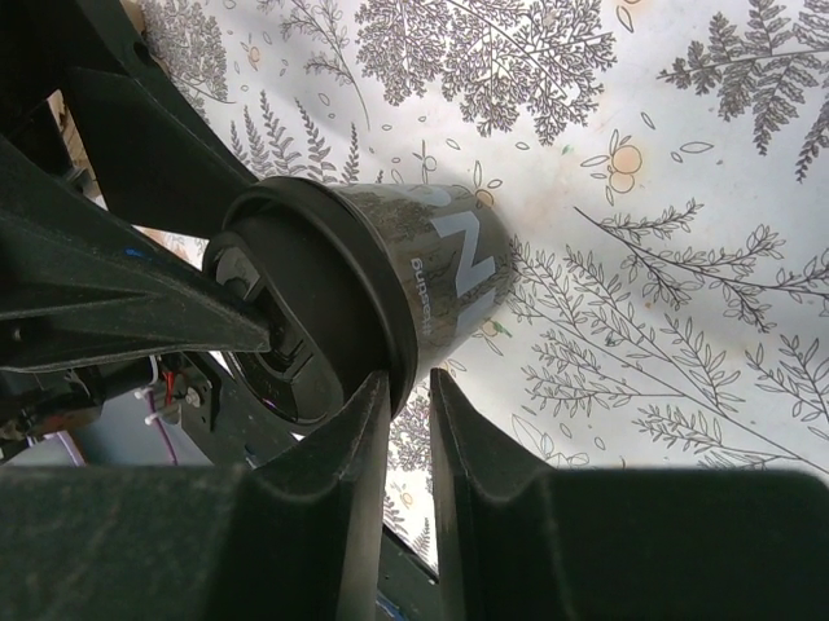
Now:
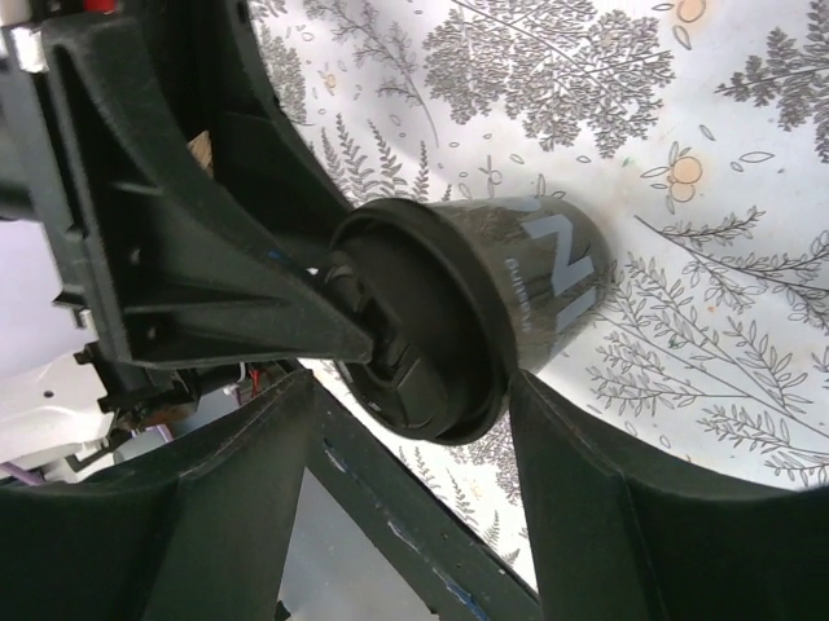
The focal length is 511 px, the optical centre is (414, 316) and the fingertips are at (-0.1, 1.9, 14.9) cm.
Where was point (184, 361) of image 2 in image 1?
[58, 363]
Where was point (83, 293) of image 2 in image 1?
out of view
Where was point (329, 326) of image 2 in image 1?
[216, 319]
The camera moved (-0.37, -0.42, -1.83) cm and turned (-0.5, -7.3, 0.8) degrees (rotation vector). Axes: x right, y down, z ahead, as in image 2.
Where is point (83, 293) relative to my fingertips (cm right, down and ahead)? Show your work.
Match in image 1: out of view, so can't triangulate
Depth by eye: about 15.8 cm
Right of the camera: about -10.4 cm
Down from the camera: about -0.7 cm
Offset = (right, down, depth) - fingertips = (-10.4, -0.7, 15.8) - (-0.1, 1.9, 14.9) = (-10.3, -2.6, 0.9) cm
Is that point where the fingertips would close? no
